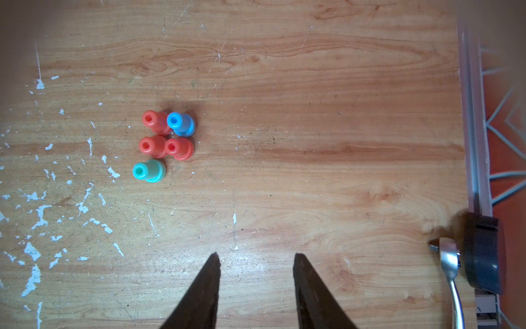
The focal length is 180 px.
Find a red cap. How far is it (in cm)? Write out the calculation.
Location: (154, 119)
Endpoints: (155, 133), (158, 112)
Size in pixels = sqrt((158 - 155)**2 + (133 - 112)**2) = 21 px
Physical size ~ 2.4 cm
Depth = focal length * physical size / size in pixels = 180 * 2.4 / 21 = 20.6 cm
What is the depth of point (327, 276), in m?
0.228
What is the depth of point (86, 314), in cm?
22.7
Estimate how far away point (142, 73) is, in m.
0.238
